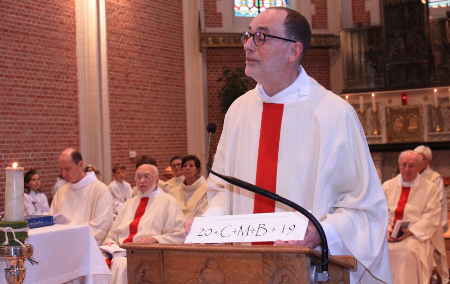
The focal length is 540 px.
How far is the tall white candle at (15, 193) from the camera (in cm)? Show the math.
Edges: (16, 166), (14, 221)
True size: about 28.5 cm
Apparent size = sqrt((16 - 14)^2 + (221 - 166)^2) = 55 px
Depth = focal length * true size / apparent size = 540 * 28.5 / 55 = 279.8 cm
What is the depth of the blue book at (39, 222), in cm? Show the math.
Edges: (27, 222), (53, 220)
True size: about 20.5 cm
Apparent size = sqrt((53 - 27)^2 + (222 - 220)^2) = 26 px
Depth = focal length * true size / apparent size = 540 * 20.5 / 26 = 425.8 cm
